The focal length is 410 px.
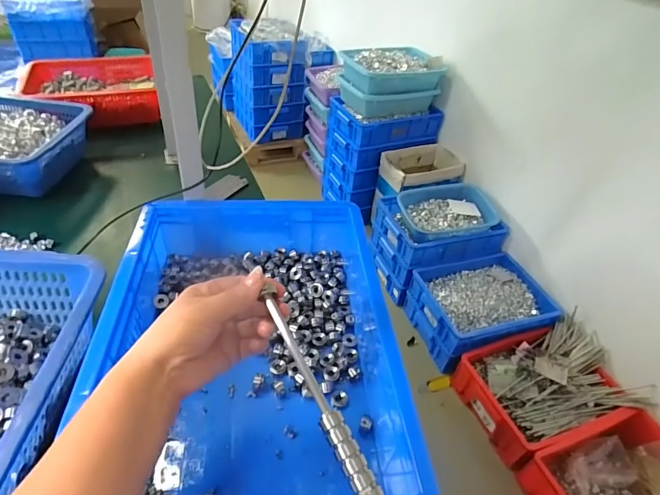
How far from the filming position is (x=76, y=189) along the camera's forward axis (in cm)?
75.8

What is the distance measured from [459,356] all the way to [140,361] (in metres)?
1.21

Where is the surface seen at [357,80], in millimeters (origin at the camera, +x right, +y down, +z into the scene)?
(112, -696, 1702)

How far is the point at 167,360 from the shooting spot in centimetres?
30.5

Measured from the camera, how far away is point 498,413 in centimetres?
119.8

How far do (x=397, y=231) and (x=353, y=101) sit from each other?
23.51 inches

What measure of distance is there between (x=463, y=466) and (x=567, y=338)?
550mm

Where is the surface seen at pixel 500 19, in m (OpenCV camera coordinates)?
(0.639, -0.857, 1.574)

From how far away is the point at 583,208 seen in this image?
4.673 feet

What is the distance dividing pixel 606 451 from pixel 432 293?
0.67 meters

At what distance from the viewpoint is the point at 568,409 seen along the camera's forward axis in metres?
1.23

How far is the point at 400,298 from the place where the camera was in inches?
63.21

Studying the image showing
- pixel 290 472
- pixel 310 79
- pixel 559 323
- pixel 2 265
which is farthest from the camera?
pixel 310 79

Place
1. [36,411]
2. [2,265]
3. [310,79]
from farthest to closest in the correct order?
1. [310,79]
2. [2,265]
3. [36,411]

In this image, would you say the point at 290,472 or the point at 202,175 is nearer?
the point at 290,472

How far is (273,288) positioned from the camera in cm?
35.8

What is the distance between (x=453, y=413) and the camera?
1.33 meters

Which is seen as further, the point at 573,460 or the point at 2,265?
the point at 573,460

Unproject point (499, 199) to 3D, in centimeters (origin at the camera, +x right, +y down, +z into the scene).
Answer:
(70.7, -19.9, 175.0)

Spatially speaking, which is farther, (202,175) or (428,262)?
(428,262)

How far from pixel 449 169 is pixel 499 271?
1.717ft

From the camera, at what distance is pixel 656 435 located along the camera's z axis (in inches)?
47.39

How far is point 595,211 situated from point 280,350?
1.31 meters
